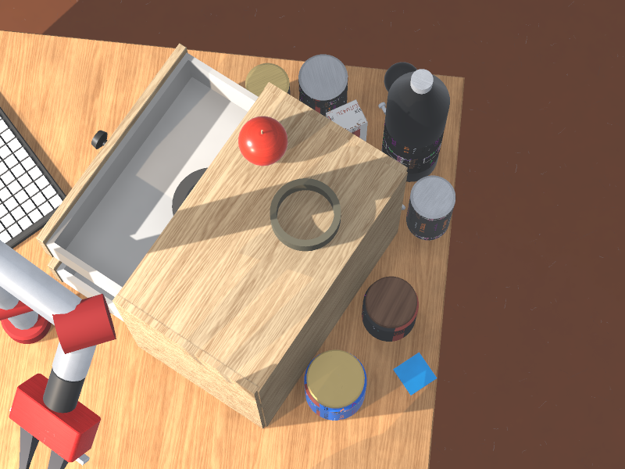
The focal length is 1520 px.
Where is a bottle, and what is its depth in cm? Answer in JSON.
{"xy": [416, 122], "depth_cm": 210.4}
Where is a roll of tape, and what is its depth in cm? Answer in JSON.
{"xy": [301, 187], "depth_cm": 201.8}
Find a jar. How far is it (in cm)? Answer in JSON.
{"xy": [335, 384], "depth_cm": 214.6}
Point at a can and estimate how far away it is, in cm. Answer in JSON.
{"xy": [430, 207], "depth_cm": 219.8}
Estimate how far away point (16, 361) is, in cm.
226.3
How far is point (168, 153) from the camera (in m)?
2.14
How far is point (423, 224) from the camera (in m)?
2.23
